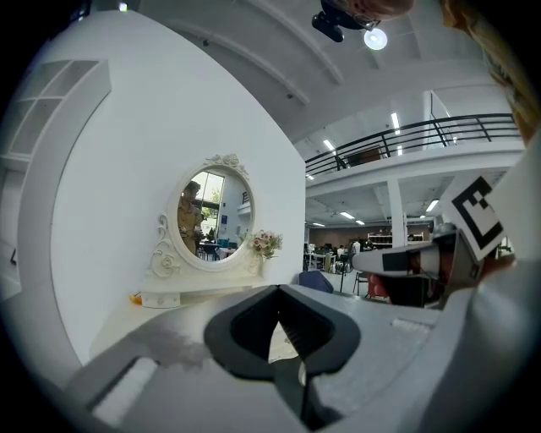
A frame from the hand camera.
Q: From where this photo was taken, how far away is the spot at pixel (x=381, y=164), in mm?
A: 2029 millimetres.
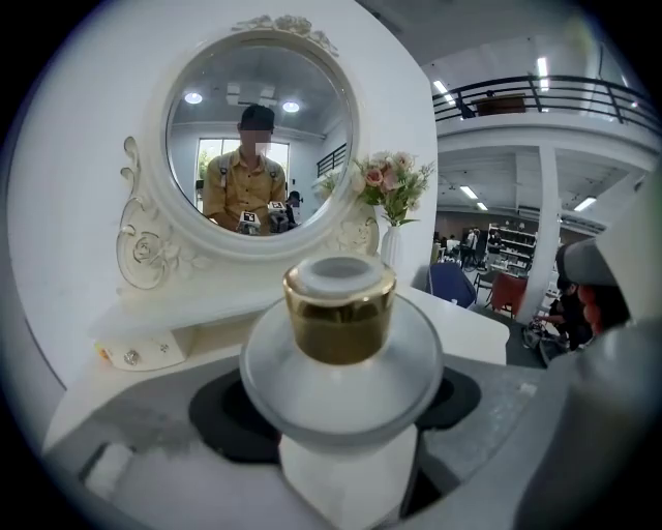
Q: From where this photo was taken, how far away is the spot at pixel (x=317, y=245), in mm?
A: 378 millimetres.
